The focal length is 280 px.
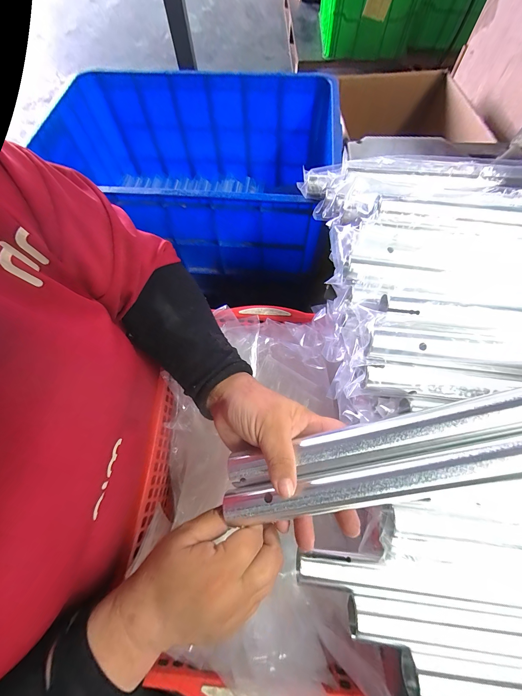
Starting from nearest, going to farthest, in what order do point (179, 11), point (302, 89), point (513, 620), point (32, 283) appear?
point (32, 283) < point (513, 620) < point (302, 89) < point (179, 11)

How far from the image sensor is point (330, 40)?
139.9 centimetres

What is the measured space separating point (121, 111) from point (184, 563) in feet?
3.215

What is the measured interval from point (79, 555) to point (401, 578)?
25.1 cm

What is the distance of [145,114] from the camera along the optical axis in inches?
28.28

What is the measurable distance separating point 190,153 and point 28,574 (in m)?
0.943

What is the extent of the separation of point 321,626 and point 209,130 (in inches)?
40.04

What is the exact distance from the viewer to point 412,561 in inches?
8.98

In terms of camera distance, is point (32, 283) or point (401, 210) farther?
point (401, 210)

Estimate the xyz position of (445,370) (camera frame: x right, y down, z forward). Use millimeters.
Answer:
(156, 19, 237)

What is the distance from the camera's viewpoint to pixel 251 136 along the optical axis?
759 millimetres

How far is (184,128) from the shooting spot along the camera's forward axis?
2.470 feet

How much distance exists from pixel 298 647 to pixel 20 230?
40.5 centimetres

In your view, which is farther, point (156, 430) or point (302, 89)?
point (302, 89)

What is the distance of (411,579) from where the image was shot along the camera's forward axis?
22.4 cm

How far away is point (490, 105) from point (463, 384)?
96.2 cm

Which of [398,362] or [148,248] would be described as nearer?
[398,362]

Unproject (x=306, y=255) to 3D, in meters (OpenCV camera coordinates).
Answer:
(0.099, -0.200, 0.604)

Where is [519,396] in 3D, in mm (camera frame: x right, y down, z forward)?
(180, 34, 194)

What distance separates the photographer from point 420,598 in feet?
0.723

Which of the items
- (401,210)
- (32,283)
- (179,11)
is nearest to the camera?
(32,283)

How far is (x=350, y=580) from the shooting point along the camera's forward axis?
0.227 m

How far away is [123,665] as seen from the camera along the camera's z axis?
0.194 metres
